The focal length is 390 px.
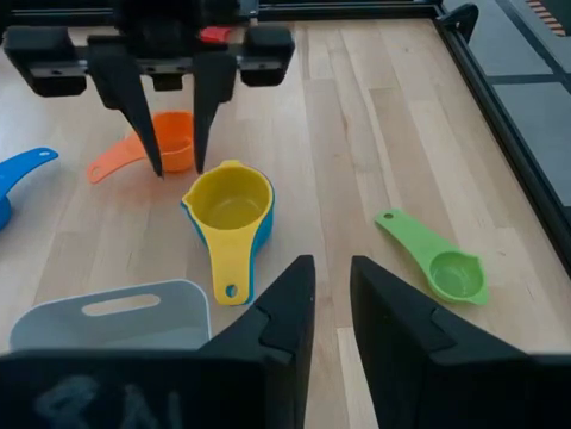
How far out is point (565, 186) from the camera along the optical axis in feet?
5.016

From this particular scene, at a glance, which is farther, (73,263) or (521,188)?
(521,188)

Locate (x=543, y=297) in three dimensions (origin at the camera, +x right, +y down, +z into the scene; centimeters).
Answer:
(24.8, 8.0, 36.4)

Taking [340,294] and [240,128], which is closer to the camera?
[340,294]

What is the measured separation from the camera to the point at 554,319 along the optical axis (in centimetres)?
35.1

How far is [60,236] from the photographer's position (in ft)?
1.349

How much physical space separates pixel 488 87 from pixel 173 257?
18.61 inches

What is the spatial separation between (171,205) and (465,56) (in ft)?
1.579

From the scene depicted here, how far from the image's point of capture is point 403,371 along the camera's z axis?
0.068 meters

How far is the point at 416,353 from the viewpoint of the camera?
6.2 centimetres

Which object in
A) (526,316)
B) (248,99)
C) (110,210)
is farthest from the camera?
(248,99)

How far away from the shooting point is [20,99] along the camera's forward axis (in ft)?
1.786

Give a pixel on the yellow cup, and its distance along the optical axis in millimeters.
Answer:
(227, 205), 401 millimeters

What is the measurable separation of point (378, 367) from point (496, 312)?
33.4 cm

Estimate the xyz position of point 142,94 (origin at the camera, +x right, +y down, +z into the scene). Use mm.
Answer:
(-94, -79, 257)

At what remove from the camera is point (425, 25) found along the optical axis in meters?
0.654

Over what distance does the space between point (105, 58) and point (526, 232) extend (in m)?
0.423

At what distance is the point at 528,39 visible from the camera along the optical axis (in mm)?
2178
